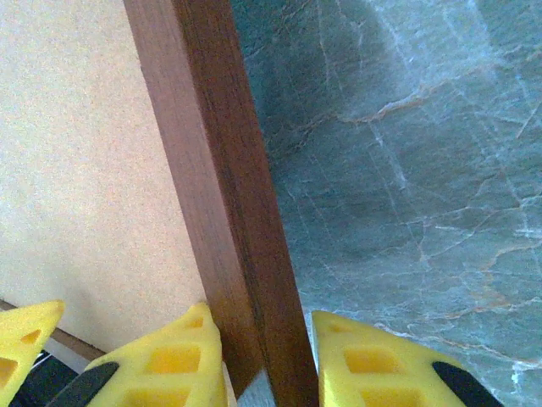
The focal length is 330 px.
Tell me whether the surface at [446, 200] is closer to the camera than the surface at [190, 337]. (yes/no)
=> No.
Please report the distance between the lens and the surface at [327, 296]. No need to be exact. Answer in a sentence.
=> The surface at [327, 296] has a depth from the camera of 150mm.
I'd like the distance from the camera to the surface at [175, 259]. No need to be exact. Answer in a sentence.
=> The surface at [175, 259] lies at roughly 107mm from the camera.
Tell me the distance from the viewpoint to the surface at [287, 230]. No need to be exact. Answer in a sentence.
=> Seen from the camera, the surface at [287, 230] lies at a depth of 146mm.
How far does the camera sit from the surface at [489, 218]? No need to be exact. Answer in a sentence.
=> The surface at [489, 218] sits 98mm from the camera.
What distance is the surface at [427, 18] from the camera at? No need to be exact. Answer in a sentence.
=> The distance from the camera to the surface at [427, 18] is 86mm.
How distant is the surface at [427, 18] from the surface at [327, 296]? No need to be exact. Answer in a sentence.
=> The distance from the surface at [327, 296] to the surface at [427, 18] is 112mm.
